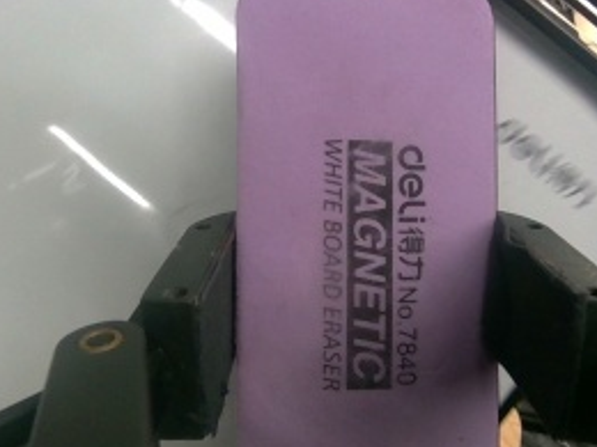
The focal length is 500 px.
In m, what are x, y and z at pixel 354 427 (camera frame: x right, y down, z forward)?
(0.010, 0.036, 0.088)

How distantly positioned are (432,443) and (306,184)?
0.05 meters

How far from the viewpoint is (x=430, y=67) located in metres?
0.09

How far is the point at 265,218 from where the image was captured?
8.7 cm

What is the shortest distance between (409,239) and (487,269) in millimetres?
15

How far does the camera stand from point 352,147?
85 millimetres

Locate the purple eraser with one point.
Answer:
[366,163]

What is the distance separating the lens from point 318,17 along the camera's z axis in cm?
8.6

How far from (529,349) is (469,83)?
0.150ft

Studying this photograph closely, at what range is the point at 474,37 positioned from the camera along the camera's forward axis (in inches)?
3.38

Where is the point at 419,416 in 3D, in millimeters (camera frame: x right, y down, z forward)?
(21, 34, 88)

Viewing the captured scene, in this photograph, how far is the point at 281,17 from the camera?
3.39 inches

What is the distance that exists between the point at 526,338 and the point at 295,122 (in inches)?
2.04

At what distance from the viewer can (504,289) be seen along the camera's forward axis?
0.08 m

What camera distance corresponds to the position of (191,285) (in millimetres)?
71
